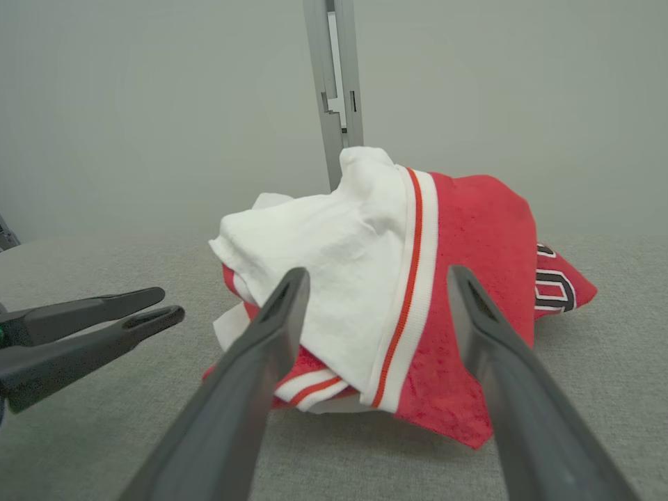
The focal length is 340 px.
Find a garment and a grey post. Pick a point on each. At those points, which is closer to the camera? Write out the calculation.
Garment: pixel (400, 277), depth ≈ 16.4 cm
Grey post: pixel (334, 83), depth ≈ 60.7 cm
Depths: 16.4 < 60.7
Closer to the camera: garment
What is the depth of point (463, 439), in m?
0.153
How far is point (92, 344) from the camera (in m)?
0.162
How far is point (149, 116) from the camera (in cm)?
69.1
